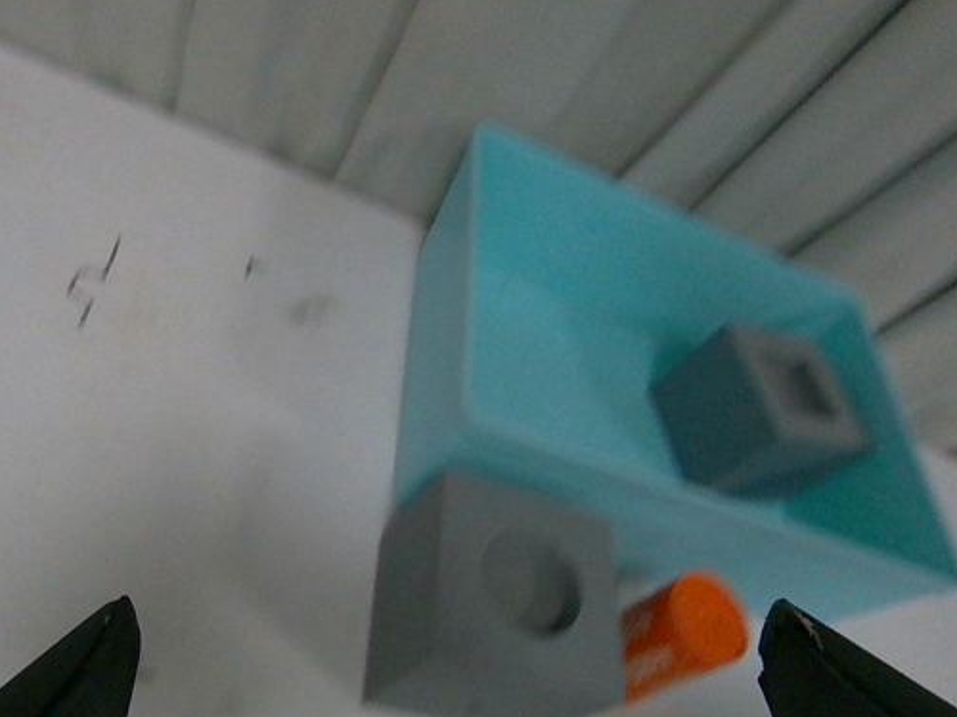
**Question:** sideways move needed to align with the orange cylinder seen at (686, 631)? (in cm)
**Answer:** 13.7 centimeters right, more or less.

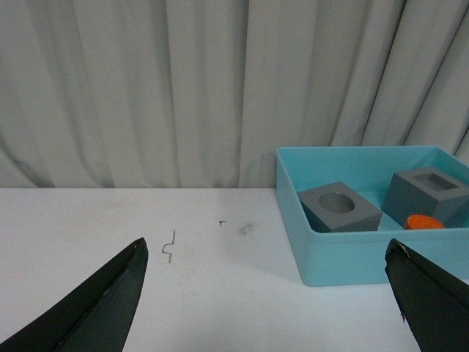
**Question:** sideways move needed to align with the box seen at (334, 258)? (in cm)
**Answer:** 11.6 centimeters right, more or less.

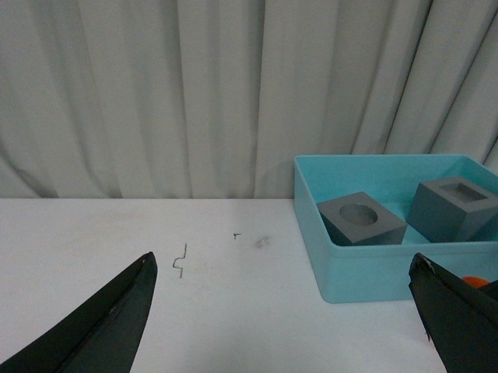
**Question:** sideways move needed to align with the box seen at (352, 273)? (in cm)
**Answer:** 11.3 centimeters right, more or less.

